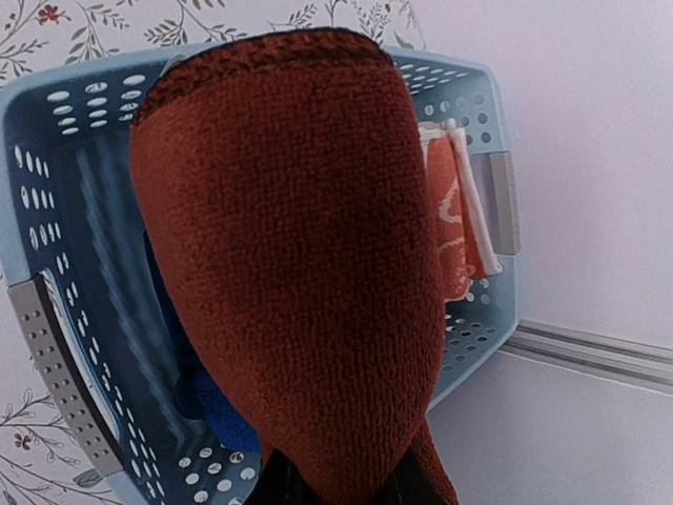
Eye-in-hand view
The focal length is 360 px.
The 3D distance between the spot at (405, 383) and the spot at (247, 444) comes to 0.13m.
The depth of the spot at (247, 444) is 0.15m.
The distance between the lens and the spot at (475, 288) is 0.28m.
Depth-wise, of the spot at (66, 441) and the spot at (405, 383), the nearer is the spot at (405, 383).
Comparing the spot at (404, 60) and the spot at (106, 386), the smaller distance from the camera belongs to the spot at (106, 386).
